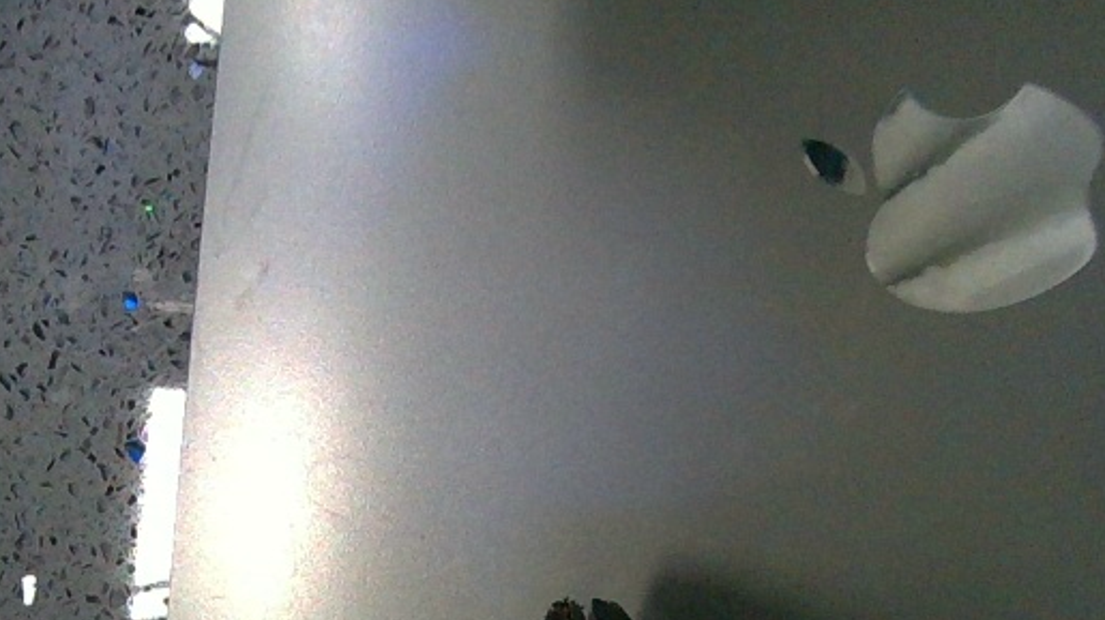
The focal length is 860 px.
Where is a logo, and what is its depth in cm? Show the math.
Position in the image: (983, 202)
Endpoints: (882, 199), (1086, 199)
Span in the image = 1086 - 882 = 204 px
Actual span ≈ 2.5 cm
Distance from the camera = focal length * actual span / span in the image = 860 * 2.5 / 204 = 10.5 cm
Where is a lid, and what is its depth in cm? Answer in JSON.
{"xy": [451, 340], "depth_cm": 11.5}
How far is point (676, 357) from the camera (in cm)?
11.0
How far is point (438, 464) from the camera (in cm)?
11.5
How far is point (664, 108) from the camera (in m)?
0.112
